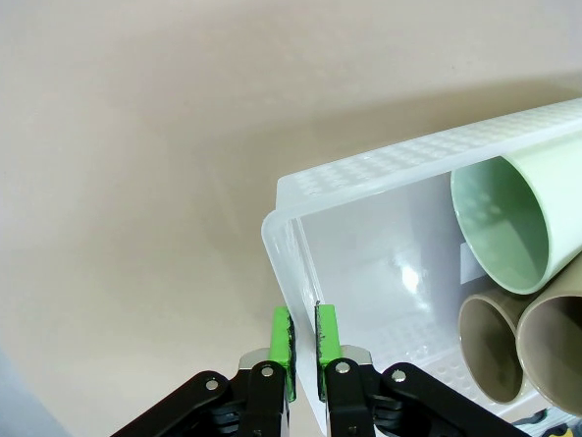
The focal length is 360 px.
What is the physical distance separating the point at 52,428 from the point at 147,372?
0.257 metres

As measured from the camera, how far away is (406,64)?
202mm

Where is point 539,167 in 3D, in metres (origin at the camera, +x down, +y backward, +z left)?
(-0.024, -0.133, -0.113)

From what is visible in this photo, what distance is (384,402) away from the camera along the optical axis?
9.2 cm

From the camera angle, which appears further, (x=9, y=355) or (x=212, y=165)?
(x=9, y=355)

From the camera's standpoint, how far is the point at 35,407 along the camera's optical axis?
0.337 meters

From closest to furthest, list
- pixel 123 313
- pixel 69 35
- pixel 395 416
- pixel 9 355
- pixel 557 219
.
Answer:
1. pixel 395 416
2. pixel 557 219
3. pixel 69 35
4. pixel 123 313
5. pixel 9 355

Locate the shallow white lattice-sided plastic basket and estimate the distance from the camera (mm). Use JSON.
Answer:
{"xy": [372, 184], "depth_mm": 134}

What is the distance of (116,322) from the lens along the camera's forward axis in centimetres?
27.4

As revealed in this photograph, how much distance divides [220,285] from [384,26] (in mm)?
213

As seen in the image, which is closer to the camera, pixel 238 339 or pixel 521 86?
pixel 521 86

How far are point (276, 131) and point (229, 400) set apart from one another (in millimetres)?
164

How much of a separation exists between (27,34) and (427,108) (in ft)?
0.947

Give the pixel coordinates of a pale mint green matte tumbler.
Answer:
[529, 213]

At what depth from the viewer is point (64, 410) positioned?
0.334 metres

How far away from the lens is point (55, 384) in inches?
12.37

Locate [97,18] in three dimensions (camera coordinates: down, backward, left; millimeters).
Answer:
(-132, -184, 128)

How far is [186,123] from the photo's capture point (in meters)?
0.214

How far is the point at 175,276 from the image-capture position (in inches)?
10.08
